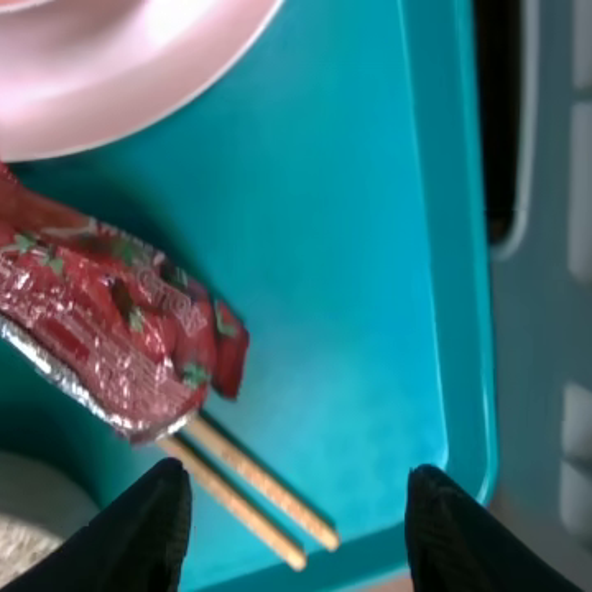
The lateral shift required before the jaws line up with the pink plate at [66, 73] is 6.3 cm to the left.
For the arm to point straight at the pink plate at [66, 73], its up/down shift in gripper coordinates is 6.4 cm up.
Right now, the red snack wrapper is 7.7 cm from the gripper tips.
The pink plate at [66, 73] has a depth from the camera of 14.3 cm.
